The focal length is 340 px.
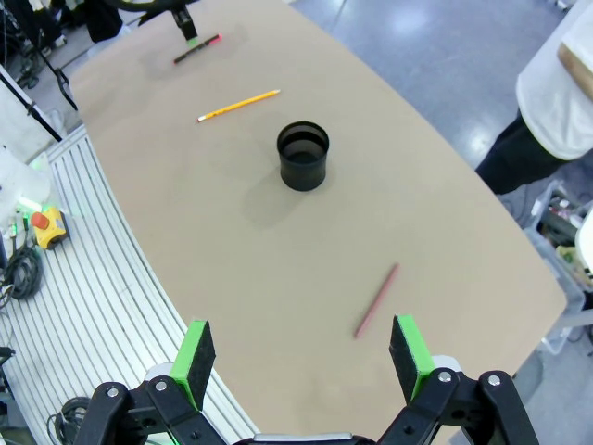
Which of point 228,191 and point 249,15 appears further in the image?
point 249,15

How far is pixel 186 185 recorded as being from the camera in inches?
23.74

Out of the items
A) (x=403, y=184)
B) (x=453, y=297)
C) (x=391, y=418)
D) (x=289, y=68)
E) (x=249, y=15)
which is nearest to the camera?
(x=391, y=418)

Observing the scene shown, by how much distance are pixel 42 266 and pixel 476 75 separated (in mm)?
2521

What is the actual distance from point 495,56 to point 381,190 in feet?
7.524

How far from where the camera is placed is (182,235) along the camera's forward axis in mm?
575

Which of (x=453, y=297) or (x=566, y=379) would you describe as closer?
(x=453, y=297)

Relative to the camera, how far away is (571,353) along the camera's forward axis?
1.323 m

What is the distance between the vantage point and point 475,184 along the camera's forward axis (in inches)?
23.34

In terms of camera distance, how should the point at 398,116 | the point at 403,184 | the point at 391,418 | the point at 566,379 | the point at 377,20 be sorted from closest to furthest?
1. the point at 391,418
2. the point at 403,184
3. the point at 398,116
4. the point at 566,379
5. the point at 377,20

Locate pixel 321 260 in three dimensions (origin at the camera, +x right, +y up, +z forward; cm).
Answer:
(4.2, -5.0, 55.6)

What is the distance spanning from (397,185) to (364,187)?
6.3cm

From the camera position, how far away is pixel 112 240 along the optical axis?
71.6 cm

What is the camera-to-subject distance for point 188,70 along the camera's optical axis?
0.692m

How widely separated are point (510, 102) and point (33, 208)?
2.550 metres

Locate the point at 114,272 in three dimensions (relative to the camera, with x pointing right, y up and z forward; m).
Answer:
(-0.421, -0.095, 0.695)

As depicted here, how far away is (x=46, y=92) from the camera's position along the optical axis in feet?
6.022

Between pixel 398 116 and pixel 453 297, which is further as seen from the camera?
pixel 398 116

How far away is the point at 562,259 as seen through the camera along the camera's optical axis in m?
1.317

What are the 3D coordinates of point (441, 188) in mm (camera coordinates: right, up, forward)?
(272, 79, 591)

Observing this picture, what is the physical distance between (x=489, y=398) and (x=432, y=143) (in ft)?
2.050

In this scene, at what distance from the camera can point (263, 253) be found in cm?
56.2

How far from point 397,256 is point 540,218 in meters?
1.341
